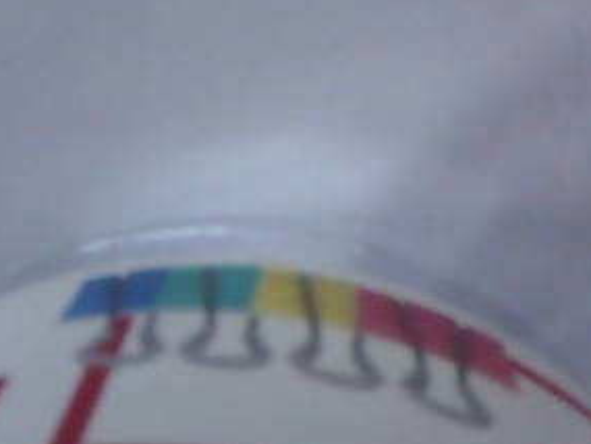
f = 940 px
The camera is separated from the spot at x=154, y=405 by 0.076 m.
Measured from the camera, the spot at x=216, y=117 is 0.087 m away.
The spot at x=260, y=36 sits 0.084 m from the camera.
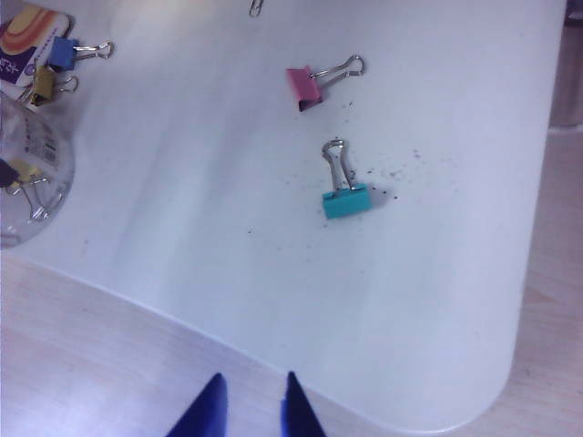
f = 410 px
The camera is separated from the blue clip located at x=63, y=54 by 0.315 m.
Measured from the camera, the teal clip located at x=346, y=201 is 0.226 m away.
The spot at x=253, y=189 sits 0.255 m from the camera.
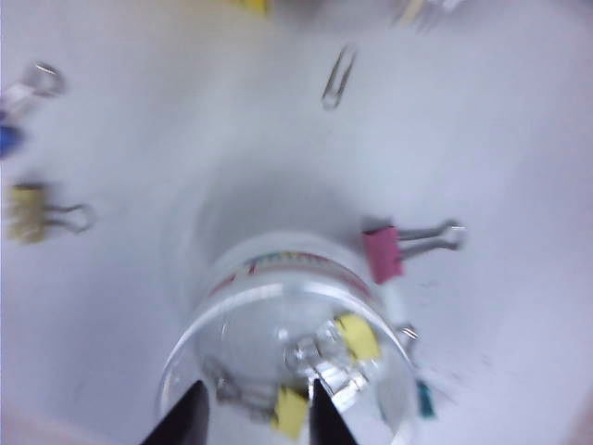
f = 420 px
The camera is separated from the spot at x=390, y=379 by 0.228 m.
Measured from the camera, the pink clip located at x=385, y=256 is 0.206 m away.
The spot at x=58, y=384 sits 0.222 m from the camera.
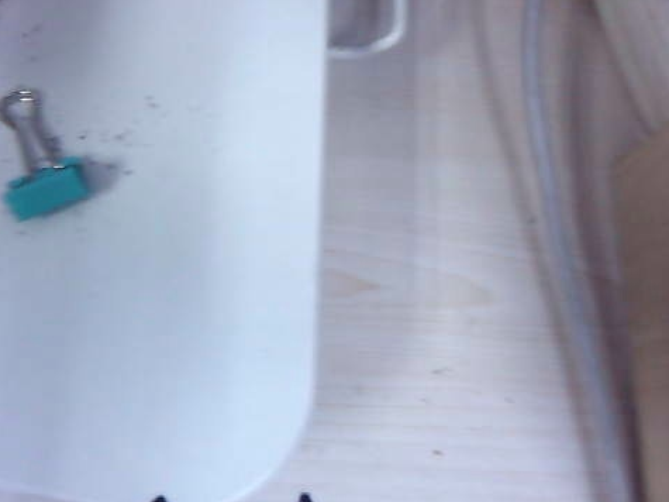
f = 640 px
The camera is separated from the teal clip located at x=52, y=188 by 0.213 m.
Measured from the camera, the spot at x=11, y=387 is 0.209 m away.
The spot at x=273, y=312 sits 0.223 m from the camera.
